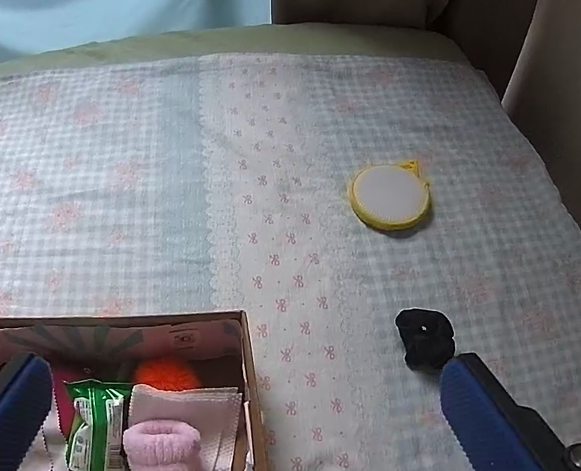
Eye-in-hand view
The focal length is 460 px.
Let me check the distance from the green wipes pack at [93, 427] to the orange pompom at [166, 374]. In metres, please. Leave out the unit.
Answer:
0.088
Let me check the distance from the black scrunchie at [424, 337] to the folded white cloth at [187, 404]. In metres, please. Leave out the unit.
Answer:
0.255
Let me check the distance from the spot at [259, 273] to the spot at [309, 50]. In metres, please. Leave out the unit.
Answer:
0.473
Let me check the distance from the spot at [353, 167] to the spot at [209, 25]. In metres, please. Leave out the unit.
Answer:
0.677
Let me check the distance from the cardboard box at [254, 419] to the bed at [108, 195]. In metres, please. Leave out the unit.
Answer:
0.389
Let me check the distance from the spot at [377, 372] to the spot at [168, 15]. In metres, please. Leave out the unit.
Answer:
0.971
How far from the camera would you say the folded white cloth at [187, 404] is? In metres, please. Leave out the unit.
Answer:
0.406
What depth does the camera see the black scrunchie at [424, 337] at? In metres, please. Leave out the unit.
Answer:
0.473
